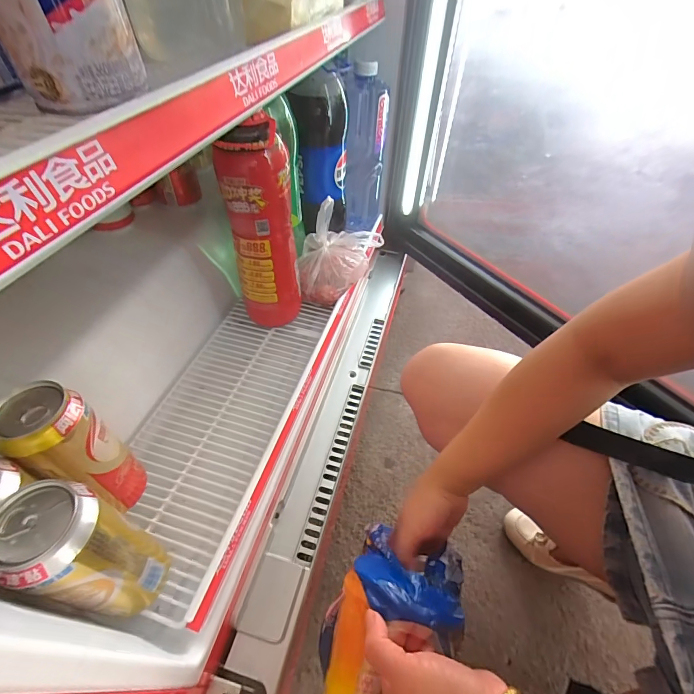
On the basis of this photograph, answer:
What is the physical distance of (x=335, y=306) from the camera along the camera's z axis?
2.026 ft

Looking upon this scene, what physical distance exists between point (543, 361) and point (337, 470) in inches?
12.25

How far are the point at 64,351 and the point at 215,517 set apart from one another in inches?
9.72

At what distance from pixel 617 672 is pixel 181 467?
2.261ft

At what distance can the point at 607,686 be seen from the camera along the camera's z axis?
1.760 feet

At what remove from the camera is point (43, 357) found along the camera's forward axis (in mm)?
397

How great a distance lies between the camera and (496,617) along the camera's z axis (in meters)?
0.576

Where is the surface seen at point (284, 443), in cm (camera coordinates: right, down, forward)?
(-7.9, 12.2, 47.2)

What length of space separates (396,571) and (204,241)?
20.30 inches

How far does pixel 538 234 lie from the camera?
55.41 inches

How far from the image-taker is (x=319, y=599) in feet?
1.928

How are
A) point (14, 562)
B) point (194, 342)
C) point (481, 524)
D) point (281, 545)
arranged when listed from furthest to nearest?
point (481, 524)
point (194, 342)
point (281, 545)
point (14, 562)

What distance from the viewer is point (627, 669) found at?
0.547 metres

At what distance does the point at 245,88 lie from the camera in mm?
263

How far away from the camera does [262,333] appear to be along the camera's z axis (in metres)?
0.585

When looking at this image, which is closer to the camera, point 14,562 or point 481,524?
point 14,562

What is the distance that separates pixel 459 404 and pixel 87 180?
0.430 m

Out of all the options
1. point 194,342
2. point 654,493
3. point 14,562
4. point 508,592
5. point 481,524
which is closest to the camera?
point 14,562

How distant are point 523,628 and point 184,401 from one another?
622 mm

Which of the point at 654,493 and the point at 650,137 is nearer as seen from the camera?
the point at 654,493

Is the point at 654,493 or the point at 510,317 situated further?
the point at 510,317

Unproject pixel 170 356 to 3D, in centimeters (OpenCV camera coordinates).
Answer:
(-23.6, 1.3, 49.8)

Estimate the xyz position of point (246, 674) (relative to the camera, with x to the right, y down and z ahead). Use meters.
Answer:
(-0.102, 0.330, 0.376)
